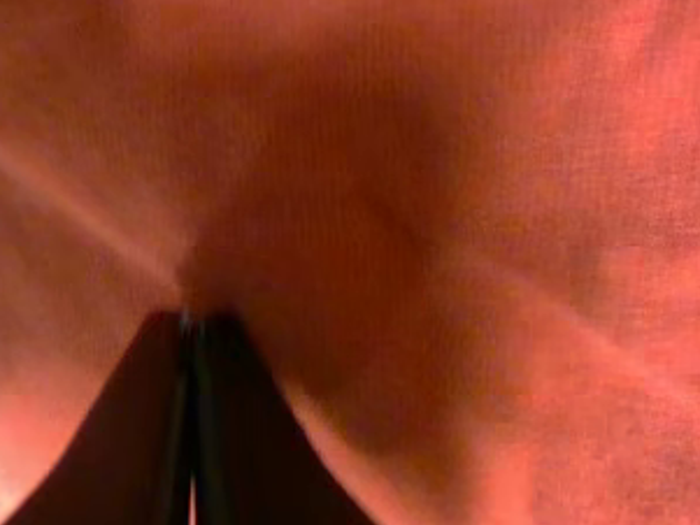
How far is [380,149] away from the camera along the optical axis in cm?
8.6

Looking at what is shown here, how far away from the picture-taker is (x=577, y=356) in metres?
0.090

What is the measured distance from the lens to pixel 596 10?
0.077 m

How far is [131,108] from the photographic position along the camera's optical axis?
0.088 meters

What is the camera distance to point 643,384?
90mm

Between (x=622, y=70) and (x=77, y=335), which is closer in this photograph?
(x=622, y=70)

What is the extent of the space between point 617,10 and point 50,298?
0.078 meters

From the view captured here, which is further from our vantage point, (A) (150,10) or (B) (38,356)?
(B) (38,356)

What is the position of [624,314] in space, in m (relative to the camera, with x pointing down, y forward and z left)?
(0.005, 0.087, -0.028)

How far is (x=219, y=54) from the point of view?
8.5cm

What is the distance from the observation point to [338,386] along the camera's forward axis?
0.098 meters

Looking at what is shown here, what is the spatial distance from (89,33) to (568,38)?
2.09 inches

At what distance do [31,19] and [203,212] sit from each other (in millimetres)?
33

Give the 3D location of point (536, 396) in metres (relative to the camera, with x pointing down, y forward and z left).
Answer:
(0.015, 0.093, -0.020)

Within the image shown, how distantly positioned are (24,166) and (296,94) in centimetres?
3.8

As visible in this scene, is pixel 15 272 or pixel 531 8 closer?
pixel 531 8

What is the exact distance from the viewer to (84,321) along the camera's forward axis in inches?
4.04

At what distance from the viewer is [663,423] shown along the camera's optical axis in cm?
9.1

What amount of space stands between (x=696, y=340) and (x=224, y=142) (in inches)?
2.15

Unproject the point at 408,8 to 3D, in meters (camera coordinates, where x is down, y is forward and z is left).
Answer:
(-0.027, 0.080, -0.006)
